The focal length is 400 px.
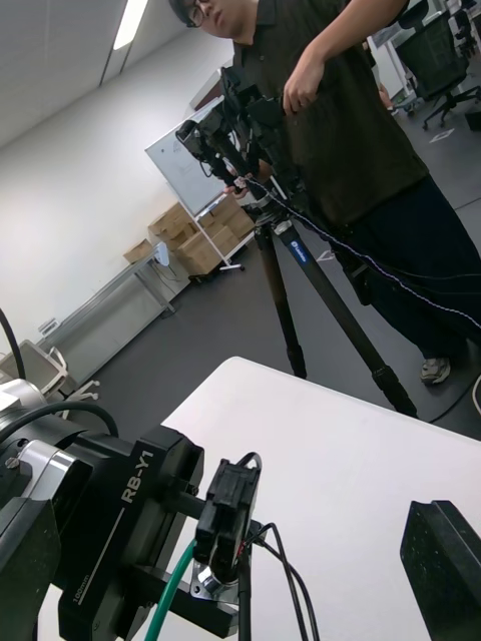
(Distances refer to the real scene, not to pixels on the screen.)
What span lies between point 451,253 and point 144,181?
4.777 m

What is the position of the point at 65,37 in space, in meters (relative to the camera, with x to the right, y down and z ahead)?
(-1.589, -2.670, 3.655)

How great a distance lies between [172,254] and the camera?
536.7 centimetres

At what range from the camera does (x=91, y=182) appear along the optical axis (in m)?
4.984

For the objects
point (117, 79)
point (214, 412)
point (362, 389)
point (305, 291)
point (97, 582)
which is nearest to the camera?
point (97, 582)

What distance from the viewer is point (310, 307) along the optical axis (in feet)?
9.473

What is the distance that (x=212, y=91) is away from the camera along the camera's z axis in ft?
16.811

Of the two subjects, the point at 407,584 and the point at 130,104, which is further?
the point at 130,104

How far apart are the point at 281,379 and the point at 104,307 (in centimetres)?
450.2

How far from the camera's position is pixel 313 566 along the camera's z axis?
525 mm

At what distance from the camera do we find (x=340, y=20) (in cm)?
88.4

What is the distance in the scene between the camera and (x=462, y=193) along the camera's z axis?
2728mm

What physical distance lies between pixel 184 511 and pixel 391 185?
116.9 centimetres

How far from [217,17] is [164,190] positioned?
4.496 meters

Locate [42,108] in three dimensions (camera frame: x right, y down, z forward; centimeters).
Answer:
(-223.8, -248.2, 453.6)

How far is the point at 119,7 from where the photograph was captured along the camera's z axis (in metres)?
3.837

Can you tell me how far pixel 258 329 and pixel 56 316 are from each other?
2.887 metres

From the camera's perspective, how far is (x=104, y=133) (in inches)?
197.93

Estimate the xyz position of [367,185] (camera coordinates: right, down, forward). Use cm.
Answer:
(39.3, -40.4, 116.6)

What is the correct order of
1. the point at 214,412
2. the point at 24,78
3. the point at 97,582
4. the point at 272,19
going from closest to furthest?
the point at 97,582 < the point at 214,412 < the point at 272,19 < the point at 24,78

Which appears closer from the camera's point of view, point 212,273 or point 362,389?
point 362,389

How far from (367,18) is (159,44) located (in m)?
5.513
